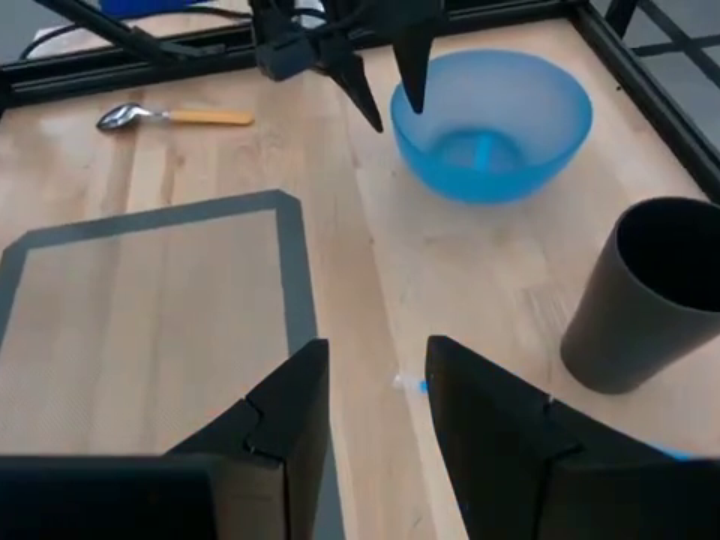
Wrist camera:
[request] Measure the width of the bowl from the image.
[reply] 0.164 m
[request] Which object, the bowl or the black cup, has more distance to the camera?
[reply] The bowl
